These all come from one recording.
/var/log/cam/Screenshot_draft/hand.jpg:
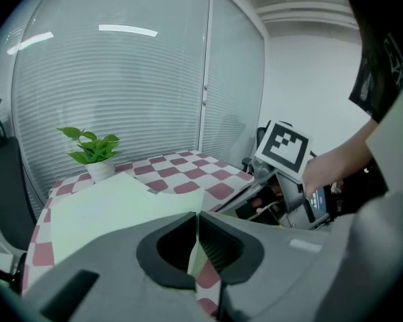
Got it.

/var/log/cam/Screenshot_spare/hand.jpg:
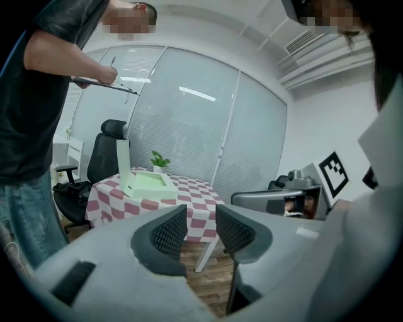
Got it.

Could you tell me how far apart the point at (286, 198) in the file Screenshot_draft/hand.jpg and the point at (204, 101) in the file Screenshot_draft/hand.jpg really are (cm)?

72.5 centimeters

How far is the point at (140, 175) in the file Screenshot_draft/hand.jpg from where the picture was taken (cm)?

37.6 centimeters

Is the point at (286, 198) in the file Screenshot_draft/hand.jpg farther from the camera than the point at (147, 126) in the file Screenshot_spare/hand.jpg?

No

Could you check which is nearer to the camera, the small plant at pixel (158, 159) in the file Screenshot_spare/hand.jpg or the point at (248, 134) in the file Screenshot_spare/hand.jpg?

The small plant at pixel (158, 159) in the file Screenshot_spare/hand.jpg

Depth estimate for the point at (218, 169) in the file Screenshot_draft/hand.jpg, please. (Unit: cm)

48.3 centimeters

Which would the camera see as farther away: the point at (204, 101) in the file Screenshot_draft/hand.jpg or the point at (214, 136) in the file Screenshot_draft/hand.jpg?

The point at (214, 136) in the file Screenshot_draft/hand.jpg

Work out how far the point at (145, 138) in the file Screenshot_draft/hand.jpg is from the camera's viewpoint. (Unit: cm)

51.8 centimeters

